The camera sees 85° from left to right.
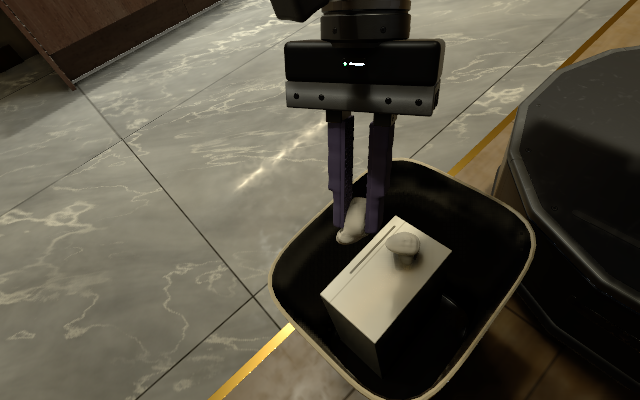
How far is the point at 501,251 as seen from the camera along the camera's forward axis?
47.8 cm

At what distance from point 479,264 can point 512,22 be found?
40.97 inches

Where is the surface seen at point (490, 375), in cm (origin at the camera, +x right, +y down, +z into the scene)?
(28.5, 29.3, 59.0)

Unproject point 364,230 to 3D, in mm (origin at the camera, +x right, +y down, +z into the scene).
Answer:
(40, 27, 315)

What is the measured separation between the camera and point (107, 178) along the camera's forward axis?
1087 mm

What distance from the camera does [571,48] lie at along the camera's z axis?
1.057 metres

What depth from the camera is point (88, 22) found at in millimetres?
1388

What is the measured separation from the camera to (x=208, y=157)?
105.9cm

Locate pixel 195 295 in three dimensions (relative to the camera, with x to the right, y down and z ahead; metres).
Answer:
(-0.277, 0.212, 0.784)

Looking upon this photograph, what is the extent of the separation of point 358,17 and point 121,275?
86.1 centimetres

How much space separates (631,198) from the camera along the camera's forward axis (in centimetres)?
46.7

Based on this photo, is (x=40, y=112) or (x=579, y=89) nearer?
(x=579, y=89)

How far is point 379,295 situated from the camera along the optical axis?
0.476 metres

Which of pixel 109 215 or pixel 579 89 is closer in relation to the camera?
pixel 579 89

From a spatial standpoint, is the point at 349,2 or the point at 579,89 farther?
the point at 579,89

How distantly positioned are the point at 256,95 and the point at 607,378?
1.135 metres

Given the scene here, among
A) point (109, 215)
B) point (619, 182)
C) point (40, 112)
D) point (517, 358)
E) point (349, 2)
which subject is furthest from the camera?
point (40, 112)

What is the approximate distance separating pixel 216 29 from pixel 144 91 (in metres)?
0.459

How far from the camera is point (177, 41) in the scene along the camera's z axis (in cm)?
157.9

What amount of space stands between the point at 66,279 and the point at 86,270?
5.1 cm

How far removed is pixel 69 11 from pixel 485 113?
4.993ft

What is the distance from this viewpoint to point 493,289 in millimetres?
516

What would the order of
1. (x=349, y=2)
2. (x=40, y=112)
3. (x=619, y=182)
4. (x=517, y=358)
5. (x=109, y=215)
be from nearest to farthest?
(x=349, y=2) → (x=619, y=182) → (x=517, y=358) → (x=109, y=215) → (x=40, y=112)
